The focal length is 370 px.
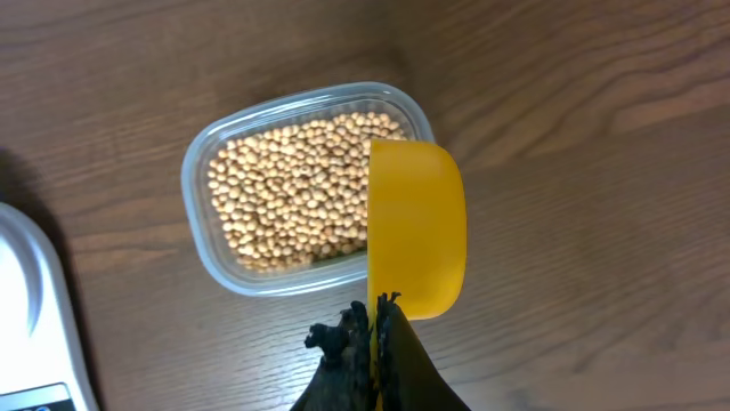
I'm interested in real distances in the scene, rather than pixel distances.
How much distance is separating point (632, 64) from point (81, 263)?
1.570 ft

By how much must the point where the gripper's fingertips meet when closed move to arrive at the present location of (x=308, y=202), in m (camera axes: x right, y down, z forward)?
(-0.035, -0.035, 0.153)

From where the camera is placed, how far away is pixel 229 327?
1.006 ft

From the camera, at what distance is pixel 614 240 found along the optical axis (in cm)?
29.5

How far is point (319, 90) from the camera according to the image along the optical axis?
0.229 metres

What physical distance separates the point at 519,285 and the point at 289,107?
22.4 centimetres

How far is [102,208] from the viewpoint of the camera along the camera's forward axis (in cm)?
30.7

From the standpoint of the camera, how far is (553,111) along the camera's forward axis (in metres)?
0.293

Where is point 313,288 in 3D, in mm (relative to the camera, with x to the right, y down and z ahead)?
(-31, 54, 236)

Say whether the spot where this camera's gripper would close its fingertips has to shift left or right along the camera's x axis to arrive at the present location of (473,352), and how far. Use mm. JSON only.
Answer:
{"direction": "right", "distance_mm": 92}

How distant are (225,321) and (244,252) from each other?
0.314ft

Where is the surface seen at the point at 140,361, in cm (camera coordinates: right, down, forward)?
(-18.6, 13.3, 31.0)

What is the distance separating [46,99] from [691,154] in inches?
20.80

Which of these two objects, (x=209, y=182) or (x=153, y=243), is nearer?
(x=209, y=182)

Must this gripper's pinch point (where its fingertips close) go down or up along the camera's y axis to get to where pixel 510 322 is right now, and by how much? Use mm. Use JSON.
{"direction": "down", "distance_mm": 62}

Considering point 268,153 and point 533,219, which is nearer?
point 268,153

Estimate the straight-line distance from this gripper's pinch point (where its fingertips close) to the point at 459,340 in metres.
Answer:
0.234

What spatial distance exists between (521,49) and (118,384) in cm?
43.3

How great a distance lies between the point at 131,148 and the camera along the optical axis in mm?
305

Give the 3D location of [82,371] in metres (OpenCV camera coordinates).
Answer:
(-0.227, 0.137, 0.298)

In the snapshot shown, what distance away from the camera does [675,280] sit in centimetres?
29.4

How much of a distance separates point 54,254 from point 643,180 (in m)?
0.478

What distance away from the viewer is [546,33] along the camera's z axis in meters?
0.292

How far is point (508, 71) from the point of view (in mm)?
294

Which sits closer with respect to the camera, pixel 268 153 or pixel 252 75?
pixel 268 153
